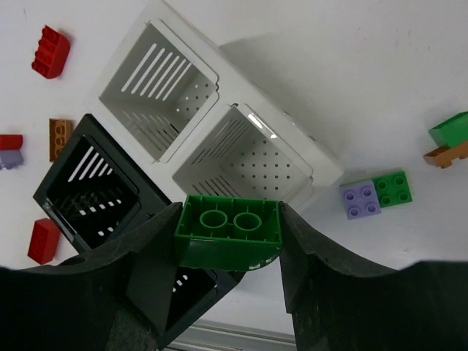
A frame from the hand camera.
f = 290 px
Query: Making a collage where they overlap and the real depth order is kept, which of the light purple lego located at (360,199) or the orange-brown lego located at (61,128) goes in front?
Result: the light purple lego
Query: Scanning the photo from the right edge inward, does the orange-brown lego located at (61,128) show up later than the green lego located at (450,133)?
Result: yes
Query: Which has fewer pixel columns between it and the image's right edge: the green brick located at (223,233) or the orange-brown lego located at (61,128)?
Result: the green brick
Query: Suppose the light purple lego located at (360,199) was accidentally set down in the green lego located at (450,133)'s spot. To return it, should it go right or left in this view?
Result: left
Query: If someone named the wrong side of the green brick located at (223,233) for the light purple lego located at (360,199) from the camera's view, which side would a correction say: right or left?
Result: right
